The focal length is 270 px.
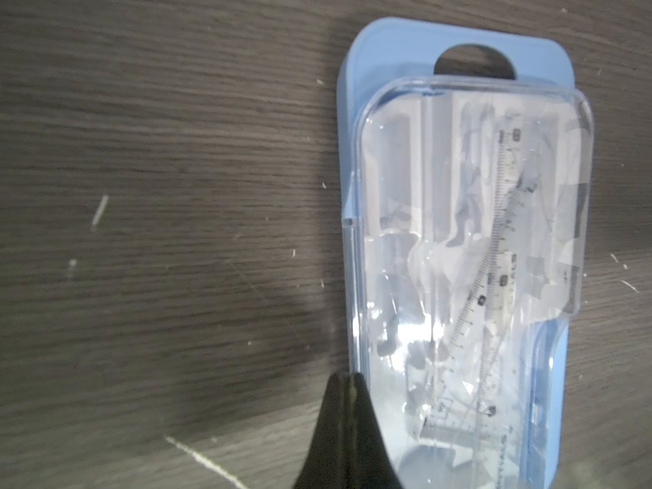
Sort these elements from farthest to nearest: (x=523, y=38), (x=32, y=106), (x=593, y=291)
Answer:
(x=593, y=291) > (x=523, y=38) > (x=32, y=106)

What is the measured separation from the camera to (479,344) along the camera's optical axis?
0.340 feet

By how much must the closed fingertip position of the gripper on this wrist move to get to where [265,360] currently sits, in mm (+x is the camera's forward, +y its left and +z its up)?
(7, 27, 8)

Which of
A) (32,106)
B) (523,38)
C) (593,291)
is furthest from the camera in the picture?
(593,291)

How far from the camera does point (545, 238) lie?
106 millimetres

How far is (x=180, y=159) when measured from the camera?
86 millimetres

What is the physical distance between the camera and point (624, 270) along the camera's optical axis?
0.515ft

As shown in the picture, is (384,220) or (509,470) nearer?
(384,220)

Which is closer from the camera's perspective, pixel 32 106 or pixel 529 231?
pixel 32 106

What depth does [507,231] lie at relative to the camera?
0.100 metres

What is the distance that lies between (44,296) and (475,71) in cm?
16.0

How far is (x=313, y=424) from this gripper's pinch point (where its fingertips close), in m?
0.028

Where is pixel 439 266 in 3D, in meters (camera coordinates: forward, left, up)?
(0.095, -0.040, -0.007)

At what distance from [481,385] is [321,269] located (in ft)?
0.250

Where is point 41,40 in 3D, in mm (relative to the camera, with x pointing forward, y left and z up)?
(73, 74, 49)

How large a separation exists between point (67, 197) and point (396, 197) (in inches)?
3.77

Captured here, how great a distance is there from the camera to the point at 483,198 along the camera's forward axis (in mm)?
95

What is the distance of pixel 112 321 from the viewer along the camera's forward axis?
0.287 feet

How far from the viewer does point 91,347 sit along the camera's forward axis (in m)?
0.087

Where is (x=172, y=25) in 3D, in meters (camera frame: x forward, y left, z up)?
(0.079, 0.044, 0.059)

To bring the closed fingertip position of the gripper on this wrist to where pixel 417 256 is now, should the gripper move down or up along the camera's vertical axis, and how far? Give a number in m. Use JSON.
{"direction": "up", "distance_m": 0.044}

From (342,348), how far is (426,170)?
0.072 m

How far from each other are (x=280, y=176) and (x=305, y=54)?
0.039m

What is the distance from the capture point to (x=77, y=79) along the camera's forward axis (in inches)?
2.99

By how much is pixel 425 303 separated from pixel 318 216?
0.048m

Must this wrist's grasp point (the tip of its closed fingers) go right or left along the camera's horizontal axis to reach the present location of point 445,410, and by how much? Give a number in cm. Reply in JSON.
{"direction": "right", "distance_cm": 4.1}
